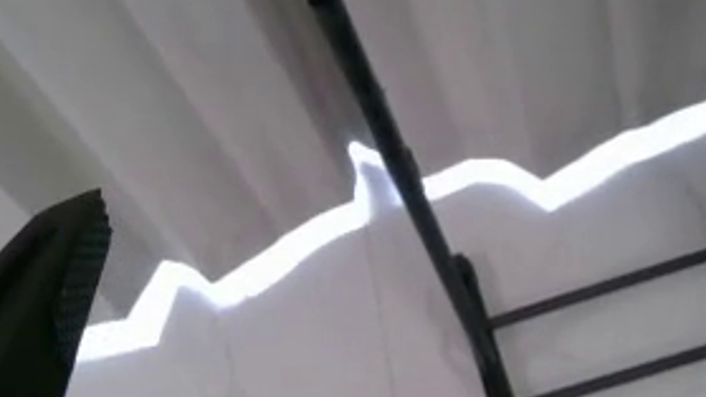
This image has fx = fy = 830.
How far from the camera would you say the point at (x=155, y=165) is? Round it. Reply in plain English.
Relative to the camera, the point at (x=155, y=165) sits at a depth of 135 centimeters.

How far is the point at (x=256, y=26) from where the picture was taken? Round it. Reply in plain English.
The picture puts the point at (x=256, y=26) at a depth of 119 centimeters.

Distance of the point at (x=411, y=365) from the lens? Round it. Reply in plain English.
Seen from the camera, the point at (x=411, y=365) lies at a depth of 125 centimeters.

At what distance from the camera does the point at (x=482, y=216) appear? Round it. Reply in plain English.
The point at (x=482, y=216) has a depth from the camera of 135 centimeters.

How much distance separates the camera from the point at (x=390, y=292)? Round it. Reply in plain English.
Along the camera's viewing axis, the point at (x=390, y=292) is 133 centimeters out.

Give me the range from the camera to the point at (x=193, y=378). Round it. Reply in plain English.
The estimated depth of the point at (x=193, y=378) from the camera is 133 centimeters.

In this picture, how far from the camera is the point at (x=489, y=89)? Round it. Reply in plain English.
The camera is separated from the point at (x=489, y=89) by 135 centimeters.

